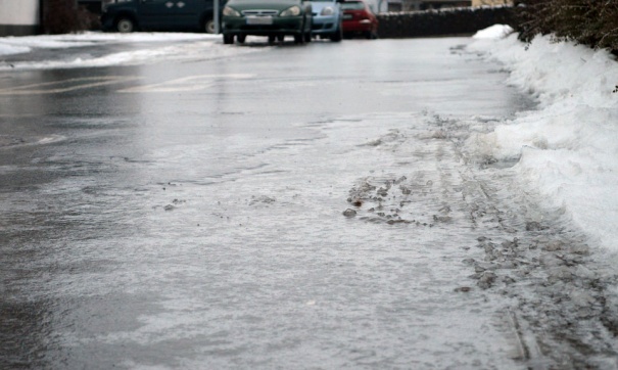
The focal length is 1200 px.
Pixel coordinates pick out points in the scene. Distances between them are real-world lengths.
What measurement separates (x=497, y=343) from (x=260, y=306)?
2.77 ft

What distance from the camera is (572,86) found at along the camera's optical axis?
10.7 meters

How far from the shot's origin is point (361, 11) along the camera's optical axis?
39.1m

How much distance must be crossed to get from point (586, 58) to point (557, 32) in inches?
54.0

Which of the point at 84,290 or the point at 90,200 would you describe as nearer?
the point at 84,290

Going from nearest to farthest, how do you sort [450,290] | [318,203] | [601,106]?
[450,290] < [318,203] < [601,106]

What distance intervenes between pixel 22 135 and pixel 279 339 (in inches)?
238

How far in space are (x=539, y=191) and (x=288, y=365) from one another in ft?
9.17

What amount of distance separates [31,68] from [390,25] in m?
38.9

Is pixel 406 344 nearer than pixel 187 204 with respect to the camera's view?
Yes

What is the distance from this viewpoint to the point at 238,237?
201 inches

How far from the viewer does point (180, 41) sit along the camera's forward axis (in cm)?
3103

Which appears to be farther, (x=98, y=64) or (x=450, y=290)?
(x=98, y=64)

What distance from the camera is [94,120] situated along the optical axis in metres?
10.4

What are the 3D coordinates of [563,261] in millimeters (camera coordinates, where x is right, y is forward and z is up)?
(941, 4457, -282)

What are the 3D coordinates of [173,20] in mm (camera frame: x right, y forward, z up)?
(-4432, 39281, 5348)

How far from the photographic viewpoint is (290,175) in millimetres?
6879

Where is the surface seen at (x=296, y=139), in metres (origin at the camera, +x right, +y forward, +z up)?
(-0.09, 8.66, 0.33)

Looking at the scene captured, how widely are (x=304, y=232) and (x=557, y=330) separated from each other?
1.81m

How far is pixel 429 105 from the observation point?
36.7ft

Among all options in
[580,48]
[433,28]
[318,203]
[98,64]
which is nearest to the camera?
[318,203]

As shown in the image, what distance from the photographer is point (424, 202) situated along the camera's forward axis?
19.1 ft

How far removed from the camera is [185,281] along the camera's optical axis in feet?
14.2
